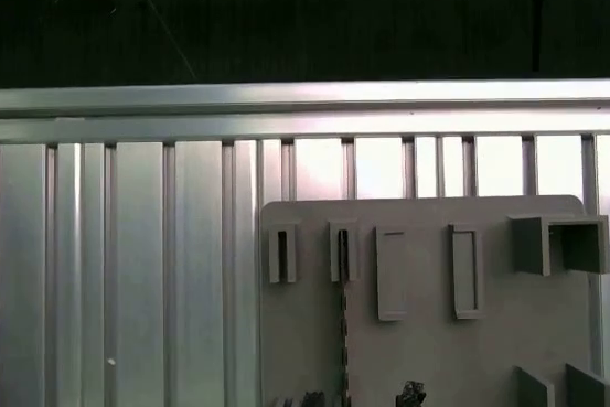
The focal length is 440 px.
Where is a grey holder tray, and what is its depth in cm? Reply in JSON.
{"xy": [468, 292], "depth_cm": 26.8}
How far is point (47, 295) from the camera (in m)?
0.284
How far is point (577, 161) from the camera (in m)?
0.287
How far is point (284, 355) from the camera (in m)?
0.278
